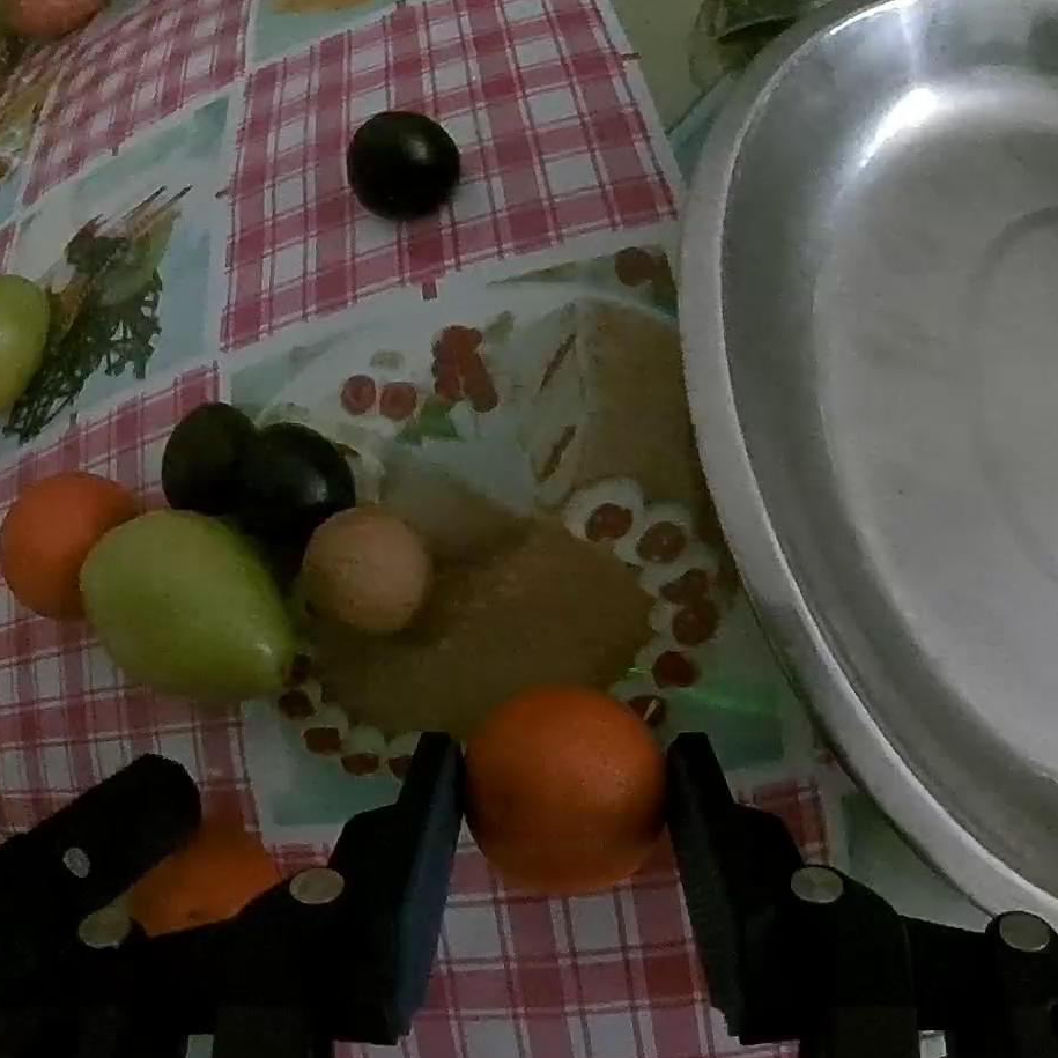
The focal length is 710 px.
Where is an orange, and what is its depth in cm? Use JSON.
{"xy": [562, 797], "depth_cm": 10.6}
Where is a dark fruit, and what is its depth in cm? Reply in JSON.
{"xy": [401, 160], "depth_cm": 14.4}
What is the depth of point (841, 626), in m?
0.108
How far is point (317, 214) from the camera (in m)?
0.170
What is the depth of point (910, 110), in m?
0.132
